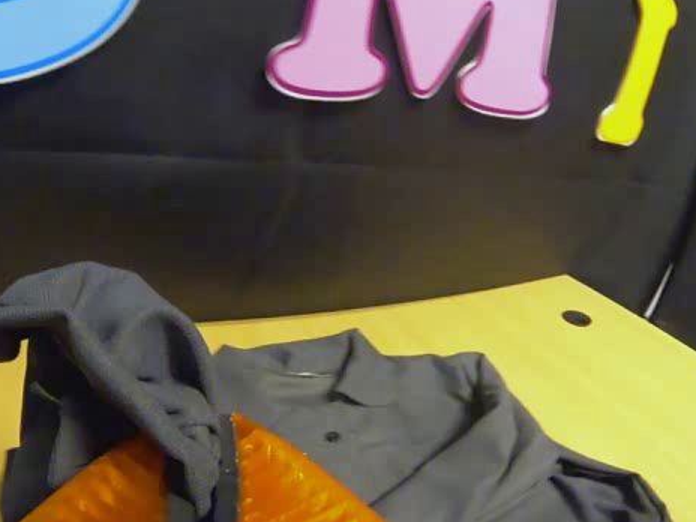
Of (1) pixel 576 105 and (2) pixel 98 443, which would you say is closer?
(2) pixel 98 443

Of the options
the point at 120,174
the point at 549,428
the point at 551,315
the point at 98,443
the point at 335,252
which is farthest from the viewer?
the point at 551,315

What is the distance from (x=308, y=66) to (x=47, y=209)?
29.1 cm

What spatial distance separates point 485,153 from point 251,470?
1.757 ft

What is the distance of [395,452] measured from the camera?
40.1 cm

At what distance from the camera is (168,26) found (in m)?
0.33

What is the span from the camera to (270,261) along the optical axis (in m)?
0.54

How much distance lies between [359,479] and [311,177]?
0.33 metres

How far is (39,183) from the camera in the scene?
0.36m

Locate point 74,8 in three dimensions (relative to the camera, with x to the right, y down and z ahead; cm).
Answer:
(-20.0, -22.3, 27.7)

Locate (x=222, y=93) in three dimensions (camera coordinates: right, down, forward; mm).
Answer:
(-105, -167, 387)

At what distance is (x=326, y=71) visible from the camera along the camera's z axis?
41.1 cm

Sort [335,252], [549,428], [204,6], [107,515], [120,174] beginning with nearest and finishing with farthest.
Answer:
[107,515] < [204,6] < [120,174] < [549,428] < [335,252]

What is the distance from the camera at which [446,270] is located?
0.67m

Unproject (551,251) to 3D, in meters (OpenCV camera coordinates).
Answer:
(0.348, -0.009, 0.764)

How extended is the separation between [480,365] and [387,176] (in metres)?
0.27

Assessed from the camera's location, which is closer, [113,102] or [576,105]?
[113,102]

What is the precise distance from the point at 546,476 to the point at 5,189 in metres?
0.57

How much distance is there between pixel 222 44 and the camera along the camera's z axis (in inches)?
14.14

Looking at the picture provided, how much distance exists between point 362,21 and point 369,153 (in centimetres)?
15.6

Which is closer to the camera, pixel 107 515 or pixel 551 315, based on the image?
pixel 107 515

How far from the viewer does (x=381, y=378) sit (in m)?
0.51

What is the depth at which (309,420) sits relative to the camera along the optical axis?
43.3cm
